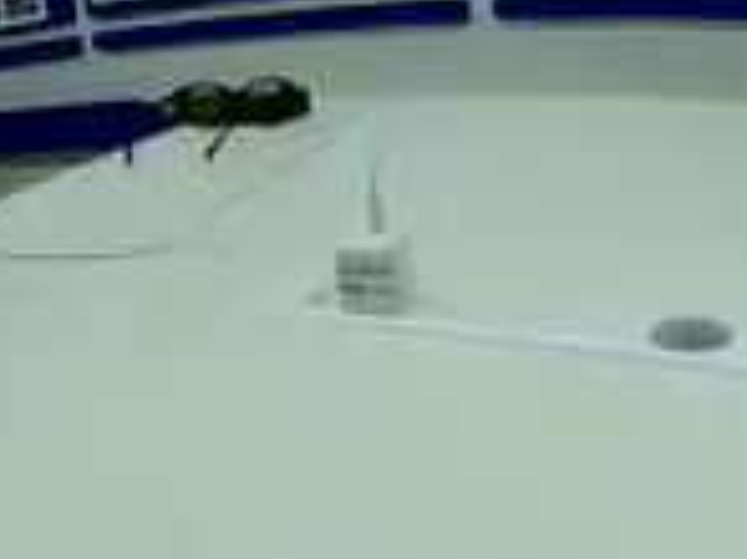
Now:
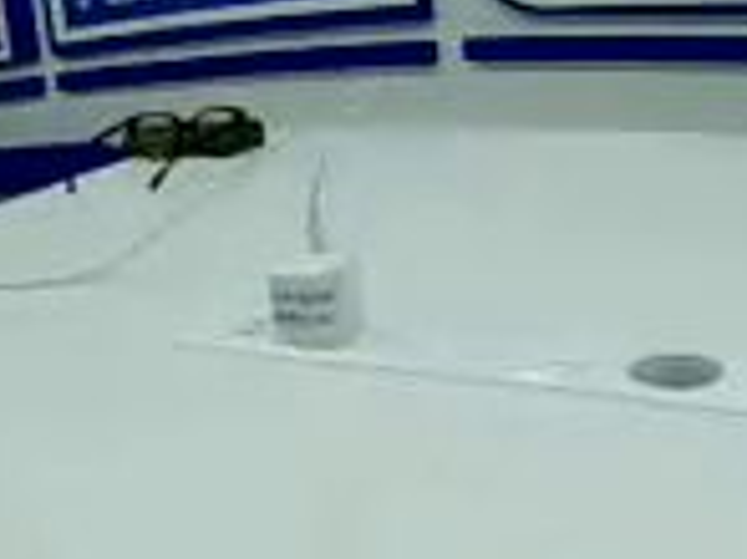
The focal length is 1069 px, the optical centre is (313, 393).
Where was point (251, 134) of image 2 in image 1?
[297, 102]
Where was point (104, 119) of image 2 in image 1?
[150, 85]
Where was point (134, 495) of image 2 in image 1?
[229, 448]
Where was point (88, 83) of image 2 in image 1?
[126, 43]
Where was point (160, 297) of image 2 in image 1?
[228, 266]
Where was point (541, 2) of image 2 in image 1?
out of view
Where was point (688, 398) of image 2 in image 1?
[704, 360]
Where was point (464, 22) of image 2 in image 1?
out of view
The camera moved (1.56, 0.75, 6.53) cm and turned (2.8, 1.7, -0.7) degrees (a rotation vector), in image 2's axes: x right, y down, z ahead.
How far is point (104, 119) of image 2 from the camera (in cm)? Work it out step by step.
Match in image 1: (150, 85)
Lens distortion: too large to triangulate
Depth ≈ 290.0 cm
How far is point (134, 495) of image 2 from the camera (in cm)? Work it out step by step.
Match in image 1: (229, 448)
Lens distortion: small
With the camera's turn undone = (229, 448) rotated by (-2.8, -1.7, 0.7) degrees = (196, 500)
Disparity in x = 196 - 134 = 62 px
Pixels from centre = 196 - 313 = -117 px
Depth = (focal length × move right - pixels from centre × move ahead) / disparity = (1069 × 1.56 - (-117) × 6.53) / 62 = (1667.64 - (-764.01)) / 62 = 2431.65 / 62 = 39.2 cm
